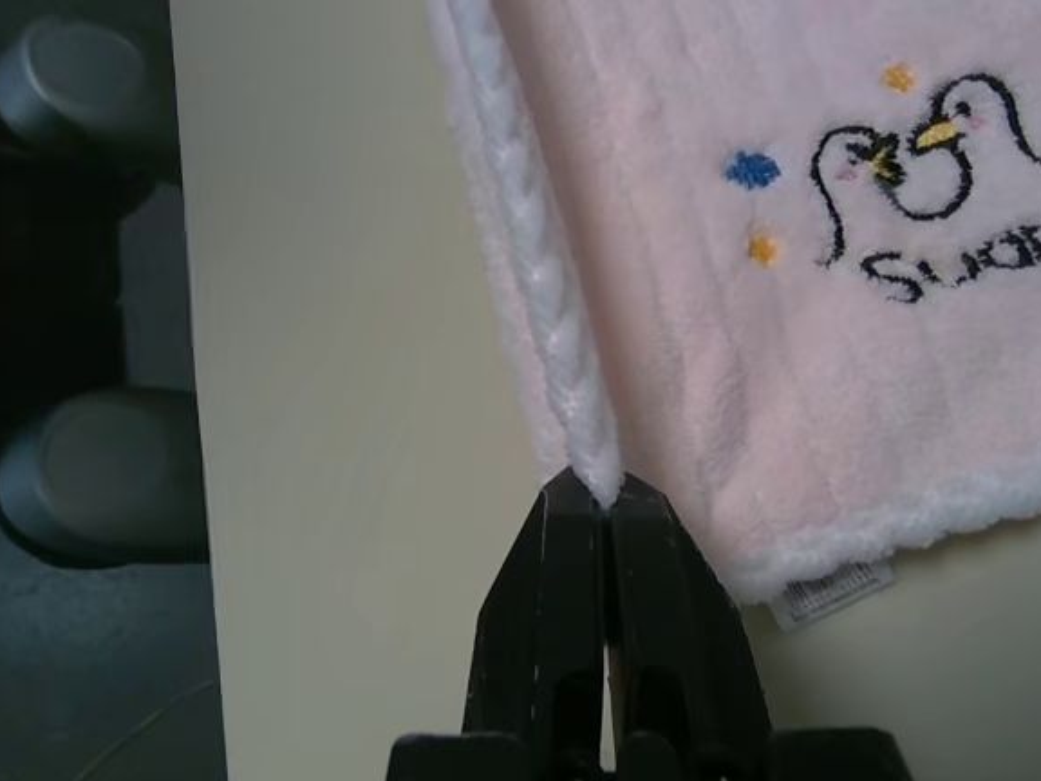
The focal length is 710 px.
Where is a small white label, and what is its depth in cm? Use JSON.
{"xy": [828, 593], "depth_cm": 13.1}
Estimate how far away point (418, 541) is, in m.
0.16
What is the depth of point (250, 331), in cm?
18.3
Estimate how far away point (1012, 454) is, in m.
0.12
